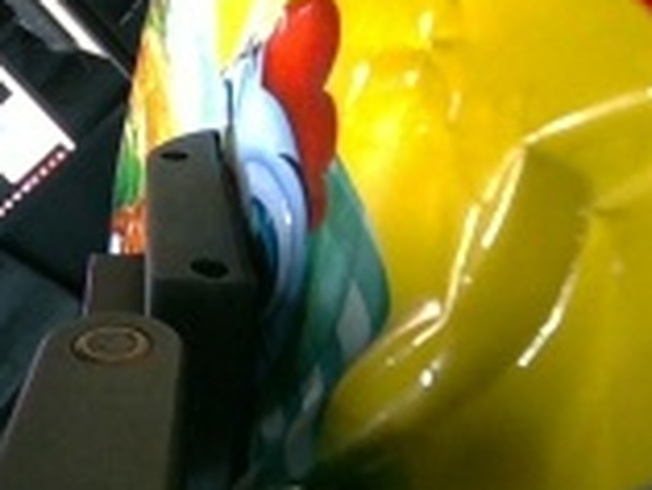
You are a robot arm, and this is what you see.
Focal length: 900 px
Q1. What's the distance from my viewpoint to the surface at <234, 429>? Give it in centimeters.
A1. 9.9

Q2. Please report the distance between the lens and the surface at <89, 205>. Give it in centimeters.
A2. 182.8

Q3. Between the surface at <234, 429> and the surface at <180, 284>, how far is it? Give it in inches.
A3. 0.7

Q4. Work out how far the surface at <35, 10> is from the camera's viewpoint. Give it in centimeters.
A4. 157.6

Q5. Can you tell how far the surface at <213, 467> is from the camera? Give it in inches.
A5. 3.9

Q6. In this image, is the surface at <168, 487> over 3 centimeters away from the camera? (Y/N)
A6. Y.

